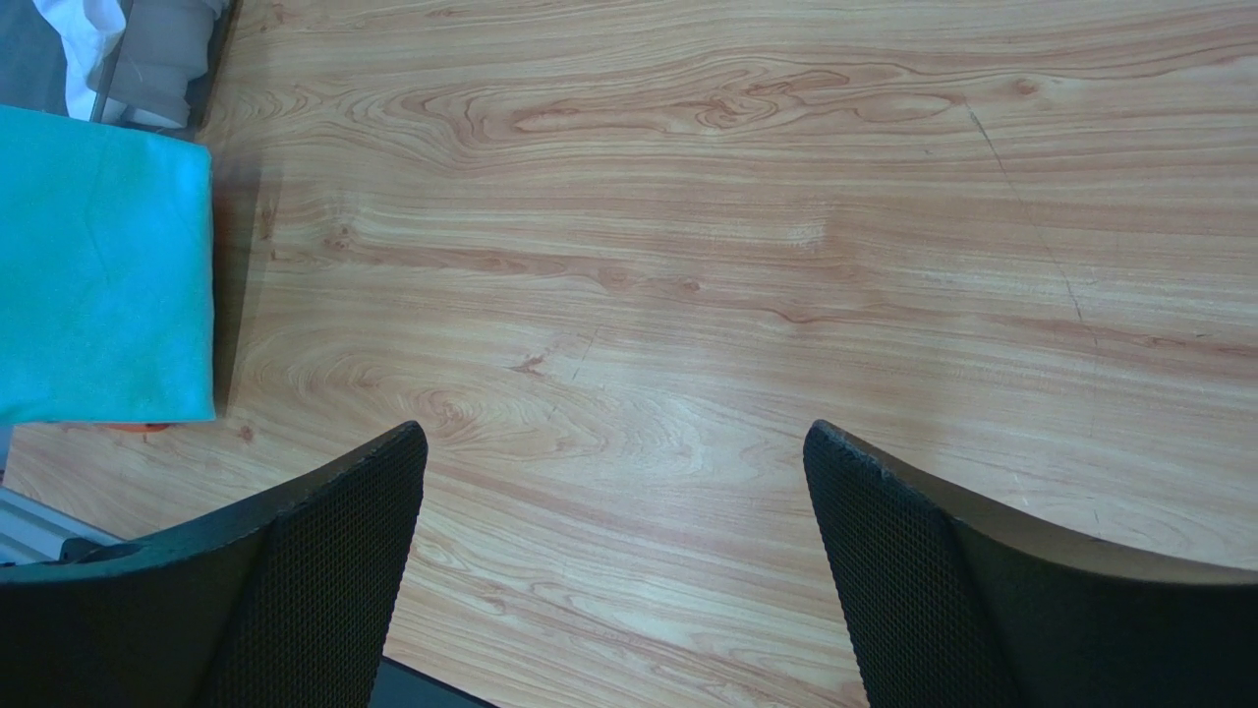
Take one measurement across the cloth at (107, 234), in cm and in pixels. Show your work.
True size ≈ 21.5 cm
Edge pixels: (107, 126), (107, 421)
Size in the image = 421 − 126 = 295 px
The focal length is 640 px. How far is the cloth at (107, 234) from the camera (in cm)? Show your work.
Depth = focal length × true size / size in the image = 640 × 21.5 / 295 = 46.6 cm
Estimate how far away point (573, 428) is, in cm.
37.2
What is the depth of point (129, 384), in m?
0.468
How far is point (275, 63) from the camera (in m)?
0.525
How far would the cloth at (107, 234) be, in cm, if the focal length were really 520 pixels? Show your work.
Depth = focal length × true size / size in the image = 520 × 21.5 / 295 = 37.9 cm
